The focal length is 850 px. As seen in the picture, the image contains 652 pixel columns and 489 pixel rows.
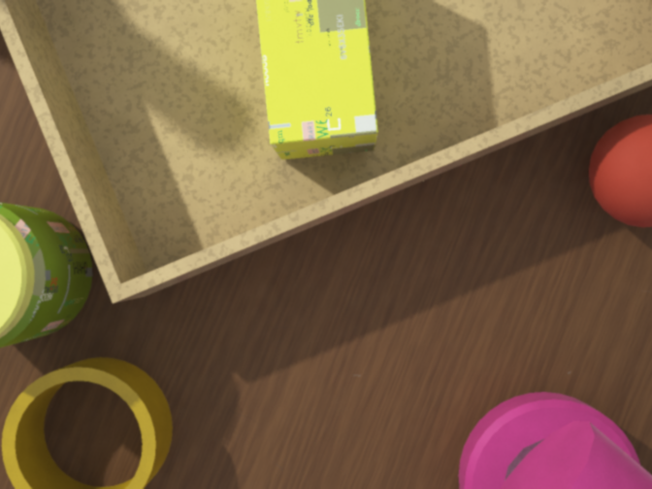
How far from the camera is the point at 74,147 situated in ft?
1.636

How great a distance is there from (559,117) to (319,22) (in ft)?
0.470

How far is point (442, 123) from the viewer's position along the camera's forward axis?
0.546 m

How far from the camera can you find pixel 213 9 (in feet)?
1.805

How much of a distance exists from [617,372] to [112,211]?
335 millimetres

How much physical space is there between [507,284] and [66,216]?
0.289 meters

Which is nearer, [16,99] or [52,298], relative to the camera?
[52,298]

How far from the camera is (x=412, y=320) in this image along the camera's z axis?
21.57 inches

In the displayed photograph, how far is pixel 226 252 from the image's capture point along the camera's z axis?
476mm

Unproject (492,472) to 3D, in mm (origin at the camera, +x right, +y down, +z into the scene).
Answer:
(100, 136, 511)

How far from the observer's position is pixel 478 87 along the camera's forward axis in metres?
0.545

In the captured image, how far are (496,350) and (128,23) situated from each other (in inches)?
12.49

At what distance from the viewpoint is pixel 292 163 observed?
1.798 feet

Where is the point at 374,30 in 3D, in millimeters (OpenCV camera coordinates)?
(31, -137, 547)

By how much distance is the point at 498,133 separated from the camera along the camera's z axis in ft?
1.552

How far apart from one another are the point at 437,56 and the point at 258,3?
134 millimetres

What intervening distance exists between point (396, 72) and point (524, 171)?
10.4 cm

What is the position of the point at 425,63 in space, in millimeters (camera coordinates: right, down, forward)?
(64, -116, 546)

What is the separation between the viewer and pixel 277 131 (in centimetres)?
46.7
